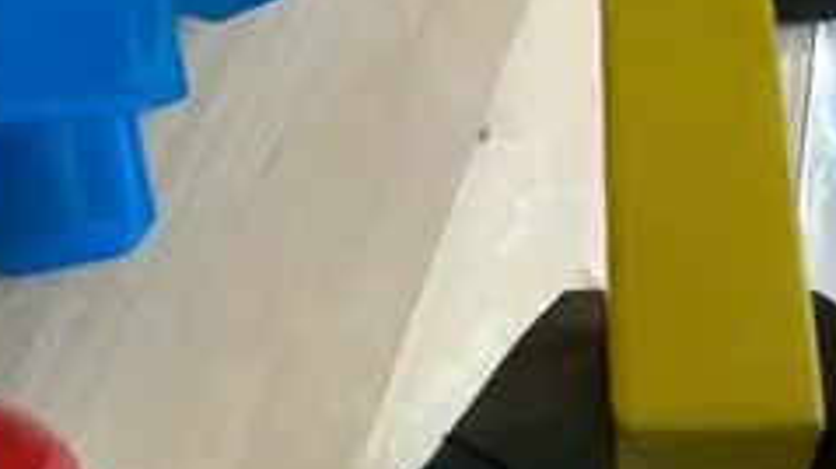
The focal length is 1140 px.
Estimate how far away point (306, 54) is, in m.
0.23
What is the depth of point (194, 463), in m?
0.19
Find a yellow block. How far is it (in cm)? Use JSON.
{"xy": [715, 362], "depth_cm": 8.3}
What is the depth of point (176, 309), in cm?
19.4
